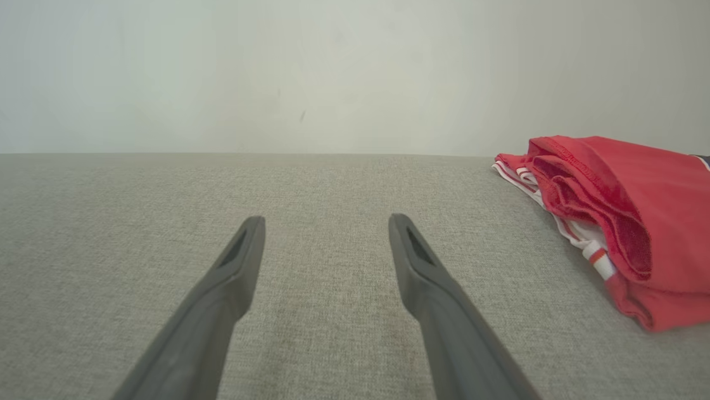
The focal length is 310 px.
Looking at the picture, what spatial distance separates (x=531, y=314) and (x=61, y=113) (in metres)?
0.733

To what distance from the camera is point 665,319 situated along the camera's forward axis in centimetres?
13.9

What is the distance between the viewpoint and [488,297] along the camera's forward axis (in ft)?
0.520

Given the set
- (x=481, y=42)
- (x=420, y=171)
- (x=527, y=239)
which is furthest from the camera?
(x=481, y=42)

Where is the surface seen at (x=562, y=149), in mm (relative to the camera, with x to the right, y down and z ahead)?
(151, -36, 231)

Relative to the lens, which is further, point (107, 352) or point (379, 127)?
point (379, 127)

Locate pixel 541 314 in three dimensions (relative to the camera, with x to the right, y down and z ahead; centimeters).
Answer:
(9.2, 5.6, 15.0)

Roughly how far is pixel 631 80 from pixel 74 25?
821 millimetres

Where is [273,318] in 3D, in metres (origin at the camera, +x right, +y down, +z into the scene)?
(-0.039, 0.057, 0.143)

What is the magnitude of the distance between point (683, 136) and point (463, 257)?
1.748 feet

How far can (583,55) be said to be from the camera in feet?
1.408

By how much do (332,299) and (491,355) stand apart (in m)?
0.102

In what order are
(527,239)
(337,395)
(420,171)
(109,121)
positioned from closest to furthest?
(337,395) < (527,239) < (420,171) < (109,121)

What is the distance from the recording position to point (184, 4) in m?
0.425

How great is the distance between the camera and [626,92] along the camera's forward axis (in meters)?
0.447

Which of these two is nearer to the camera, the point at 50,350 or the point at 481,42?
the point at 50,350

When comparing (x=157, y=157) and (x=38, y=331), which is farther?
(x=157, y=157)

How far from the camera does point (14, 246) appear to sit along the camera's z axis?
182 mm

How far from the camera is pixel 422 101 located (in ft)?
1.543

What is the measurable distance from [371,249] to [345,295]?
4.0cm

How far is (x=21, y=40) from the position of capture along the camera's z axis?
45.3 centimetres

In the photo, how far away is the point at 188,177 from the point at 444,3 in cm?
38.2

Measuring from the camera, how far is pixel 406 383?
0.120 meters
